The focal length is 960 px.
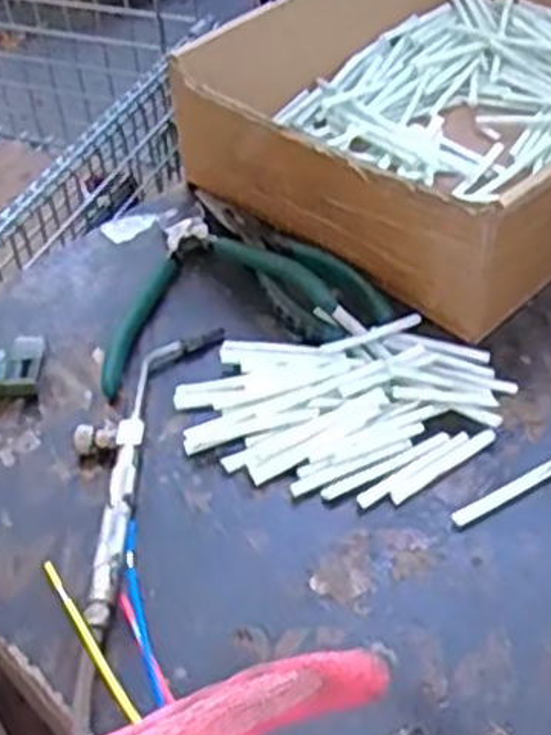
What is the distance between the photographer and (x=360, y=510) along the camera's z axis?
0.441 m

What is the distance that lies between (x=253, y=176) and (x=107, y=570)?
9.31 inches

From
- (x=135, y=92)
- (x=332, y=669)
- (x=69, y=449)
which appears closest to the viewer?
(x=332, y=669)

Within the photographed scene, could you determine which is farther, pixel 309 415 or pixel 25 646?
pixel 309 415

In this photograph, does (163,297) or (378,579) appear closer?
(378,579)

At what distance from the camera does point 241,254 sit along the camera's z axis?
0.540 m

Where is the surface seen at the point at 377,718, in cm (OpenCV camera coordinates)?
(3.8, 13.0, 37.5)

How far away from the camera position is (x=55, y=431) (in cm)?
47.8

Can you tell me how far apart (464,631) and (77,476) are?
0.612 feet

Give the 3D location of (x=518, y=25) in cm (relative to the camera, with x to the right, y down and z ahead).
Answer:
(18.0, -25.2, 68.7)

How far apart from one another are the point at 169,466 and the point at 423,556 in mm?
124

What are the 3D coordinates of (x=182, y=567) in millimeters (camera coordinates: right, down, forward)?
(-39, 84, 424)

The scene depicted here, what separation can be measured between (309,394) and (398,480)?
0.197ft

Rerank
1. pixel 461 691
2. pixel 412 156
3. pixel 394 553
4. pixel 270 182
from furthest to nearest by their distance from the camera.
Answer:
1. pixel 412 156
2. pixel 270 182
3. pixel 394 553
4. pixel 461 691

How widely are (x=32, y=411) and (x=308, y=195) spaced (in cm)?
18.5

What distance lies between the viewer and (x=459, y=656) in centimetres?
39.3

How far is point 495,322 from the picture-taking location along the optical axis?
0.503 meters

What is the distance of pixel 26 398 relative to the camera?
0.493 m

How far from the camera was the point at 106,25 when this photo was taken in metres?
1.341

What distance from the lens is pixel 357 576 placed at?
41.7cm

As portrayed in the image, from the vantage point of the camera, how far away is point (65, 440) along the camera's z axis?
472 millimetres

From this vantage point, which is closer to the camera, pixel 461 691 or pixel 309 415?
pixel 461 691

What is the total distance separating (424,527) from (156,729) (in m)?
0.180
